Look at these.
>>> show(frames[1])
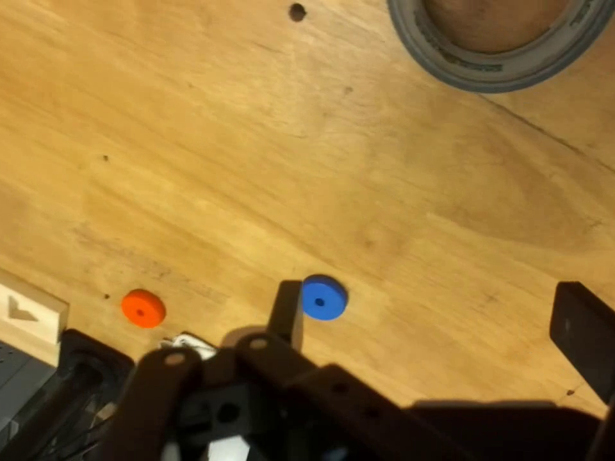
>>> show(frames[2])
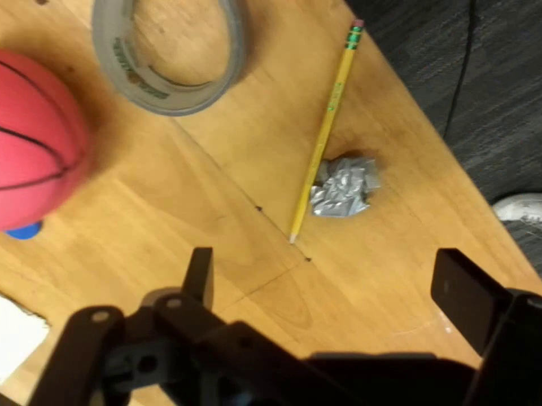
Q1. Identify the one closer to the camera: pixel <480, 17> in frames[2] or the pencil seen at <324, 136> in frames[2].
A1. Of the two, pixel <480, 17> in frames[2] and the pencil seen at <324, 136> in frames[2], the one nearest the camera is the pencil seen at <324, 136> in frames[2].

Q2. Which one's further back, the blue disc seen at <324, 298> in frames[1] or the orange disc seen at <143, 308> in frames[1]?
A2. Between the blue disc seen at <324, 298> in frames[1] and the orange disc seen at <143, 308> in frames[1], the object deeper in the scene is the orange disc.

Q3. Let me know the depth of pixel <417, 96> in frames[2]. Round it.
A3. From where the picture was taken, pixel <417, 96> in frames[2] is about 117 centimeters away.

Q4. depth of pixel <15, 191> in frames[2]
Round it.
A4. The distance between the camera and pixel <15, 191> in frames[2] comes out to 25 centimeters.

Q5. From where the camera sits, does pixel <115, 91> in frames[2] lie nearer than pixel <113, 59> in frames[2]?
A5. no

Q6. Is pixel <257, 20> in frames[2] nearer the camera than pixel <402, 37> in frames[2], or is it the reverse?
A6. Out of pixel <257, 20> in frames[2] and pixel <402, 37> in frames[2], closest to the camera is pixel <257, 20> in frames[2].

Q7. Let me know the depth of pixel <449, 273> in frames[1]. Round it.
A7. The distance between the camera and pixel <449, 273> in frames[1] comes out to 31 centimeters.

